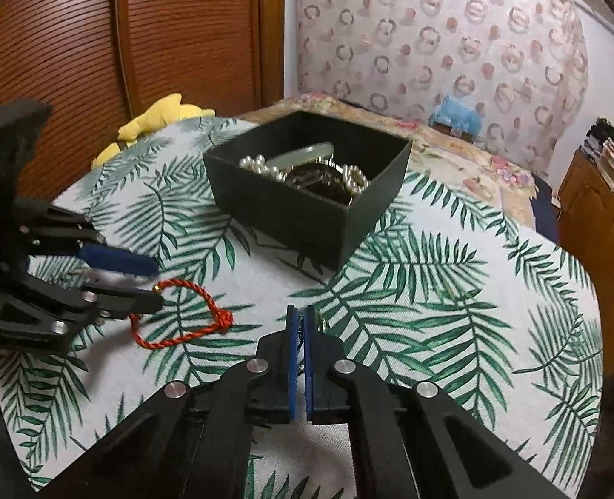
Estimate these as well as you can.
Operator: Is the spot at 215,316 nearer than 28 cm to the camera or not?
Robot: Yes.
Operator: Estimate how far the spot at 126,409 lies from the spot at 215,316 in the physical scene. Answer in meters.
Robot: Approx. 0.087 m.
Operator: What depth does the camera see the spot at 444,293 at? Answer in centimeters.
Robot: Approx. 16.7 cm.
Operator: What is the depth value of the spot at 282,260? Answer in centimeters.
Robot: Approx. 18.7 cm.
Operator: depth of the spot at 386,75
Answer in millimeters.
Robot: Approx. 1599 mm.
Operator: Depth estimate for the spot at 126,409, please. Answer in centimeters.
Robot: Approx. 10.7 cm.
